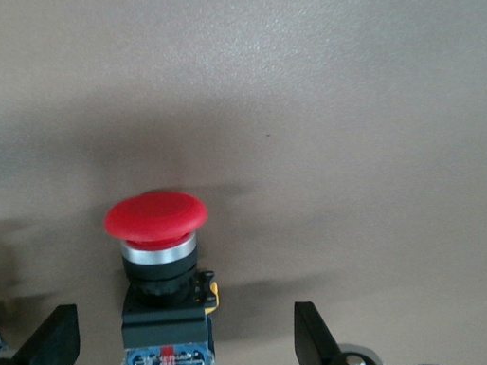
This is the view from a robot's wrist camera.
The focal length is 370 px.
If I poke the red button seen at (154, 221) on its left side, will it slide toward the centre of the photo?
yes
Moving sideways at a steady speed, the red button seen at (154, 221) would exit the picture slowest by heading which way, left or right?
right
